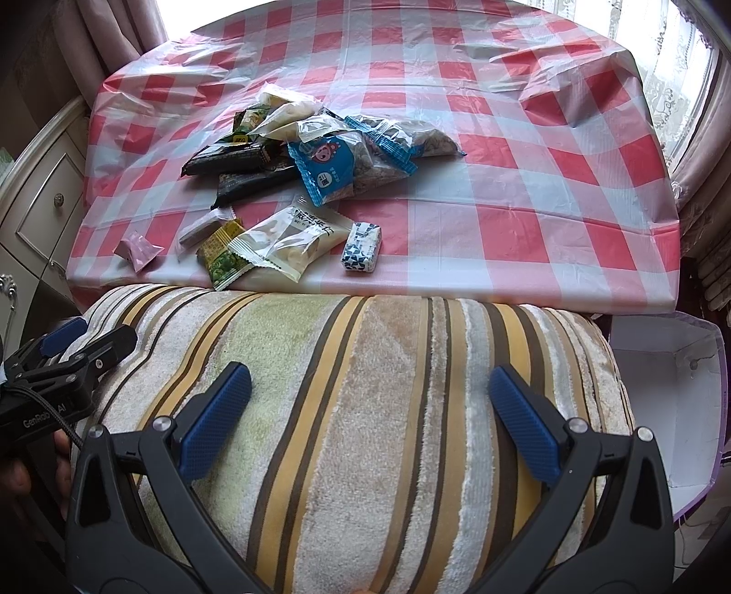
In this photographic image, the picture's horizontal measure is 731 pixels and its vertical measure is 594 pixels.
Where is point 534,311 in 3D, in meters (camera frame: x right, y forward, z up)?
(0.096, 0.145, -0.016)

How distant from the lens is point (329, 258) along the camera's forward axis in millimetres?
196

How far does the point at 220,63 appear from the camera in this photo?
1.245ft

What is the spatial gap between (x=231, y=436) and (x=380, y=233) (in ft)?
0.505

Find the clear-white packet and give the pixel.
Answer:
(287, 241)

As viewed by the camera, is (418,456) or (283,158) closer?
(418,456)

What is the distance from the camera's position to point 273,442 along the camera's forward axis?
88mm

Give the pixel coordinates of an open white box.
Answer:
(663, 387)

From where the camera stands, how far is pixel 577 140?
252mm

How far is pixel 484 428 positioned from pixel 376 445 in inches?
1.61

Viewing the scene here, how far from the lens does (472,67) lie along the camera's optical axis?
333 mm

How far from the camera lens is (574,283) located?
171mm

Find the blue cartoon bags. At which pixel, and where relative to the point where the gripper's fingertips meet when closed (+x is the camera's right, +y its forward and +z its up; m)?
(325, 170), offset (-0.034, 0.066, 0.121)

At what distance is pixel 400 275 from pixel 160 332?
6.18 inches

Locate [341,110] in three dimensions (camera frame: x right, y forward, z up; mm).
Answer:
(-36, 302, 216)

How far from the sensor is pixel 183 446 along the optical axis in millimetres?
56

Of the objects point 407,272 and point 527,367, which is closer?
point 527,367

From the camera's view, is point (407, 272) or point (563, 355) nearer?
point (563, 355)

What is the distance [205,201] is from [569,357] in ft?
1.069

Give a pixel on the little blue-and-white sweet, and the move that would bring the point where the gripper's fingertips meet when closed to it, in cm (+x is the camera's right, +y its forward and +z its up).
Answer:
(362, 247), offset (-0.6, 5.4, 6.0)

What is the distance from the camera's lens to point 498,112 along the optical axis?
0.945 ft
